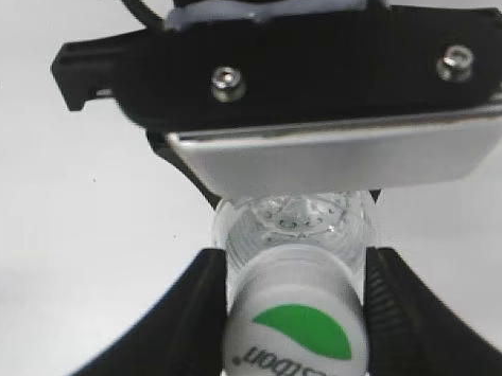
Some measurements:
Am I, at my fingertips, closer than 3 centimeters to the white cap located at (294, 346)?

Yes

